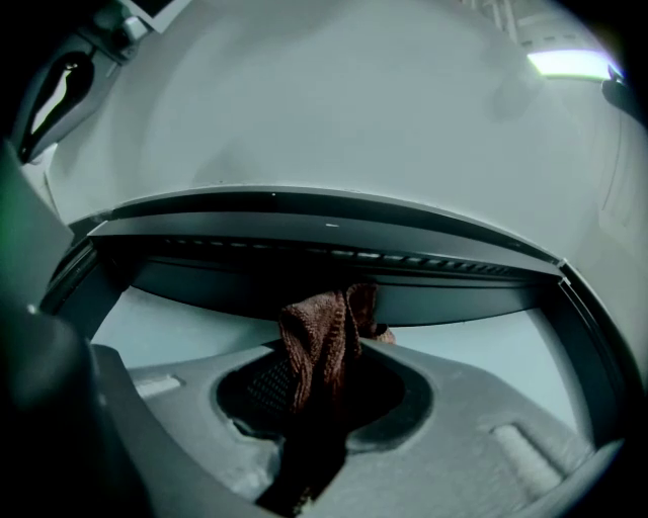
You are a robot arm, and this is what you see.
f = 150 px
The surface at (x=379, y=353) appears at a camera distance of 0.075m.
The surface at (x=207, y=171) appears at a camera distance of 0.132m.
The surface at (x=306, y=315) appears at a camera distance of 0.084m.
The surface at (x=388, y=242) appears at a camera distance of 0.081m.
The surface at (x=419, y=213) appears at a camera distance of 0.124m.
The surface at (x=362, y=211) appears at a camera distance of 0.123m.
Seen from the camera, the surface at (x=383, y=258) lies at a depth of 0.087m.
